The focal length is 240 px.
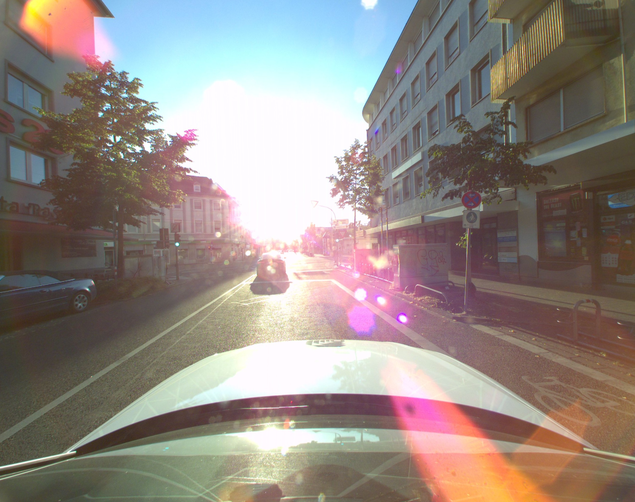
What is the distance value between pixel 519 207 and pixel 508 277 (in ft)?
9.17

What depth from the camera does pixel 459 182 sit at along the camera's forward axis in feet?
21.0

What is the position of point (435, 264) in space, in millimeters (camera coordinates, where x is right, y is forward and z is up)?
(4329, 9058, -544)

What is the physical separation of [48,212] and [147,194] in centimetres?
533

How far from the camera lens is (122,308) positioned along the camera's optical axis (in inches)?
289

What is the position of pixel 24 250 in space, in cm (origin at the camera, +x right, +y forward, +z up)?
(-1220, 975, -4)

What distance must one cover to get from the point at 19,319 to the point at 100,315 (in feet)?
4.58

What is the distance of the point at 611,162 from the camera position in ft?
21.7

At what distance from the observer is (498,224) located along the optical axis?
1019cm

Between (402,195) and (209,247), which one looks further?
(209,247)

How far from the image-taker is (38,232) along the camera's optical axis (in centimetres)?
864

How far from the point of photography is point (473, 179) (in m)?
5.98

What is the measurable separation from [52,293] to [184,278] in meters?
10.4

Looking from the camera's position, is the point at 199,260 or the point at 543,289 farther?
the point at 199,260

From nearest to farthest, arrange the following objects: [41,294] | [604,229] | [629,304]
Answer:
[629,304] < [41,294] < [604,229]

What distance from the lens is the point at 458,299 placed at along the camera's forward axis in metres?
6.38

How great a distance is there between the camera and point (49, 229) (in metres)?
9.75

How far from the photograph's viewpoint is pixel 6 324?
5.23m

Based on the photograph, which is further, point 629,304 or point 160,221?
point 160,221

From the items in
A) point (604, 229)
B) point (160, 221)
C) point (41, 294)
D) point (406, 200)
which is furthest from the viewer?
point (160, 221)

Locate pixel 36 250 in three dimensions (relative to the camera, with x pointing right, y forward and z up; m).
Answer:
(-12.33, 10.28, -0.05)

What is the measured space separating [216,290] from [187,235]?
110 ft

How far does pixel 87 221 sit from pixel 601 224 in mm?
17773
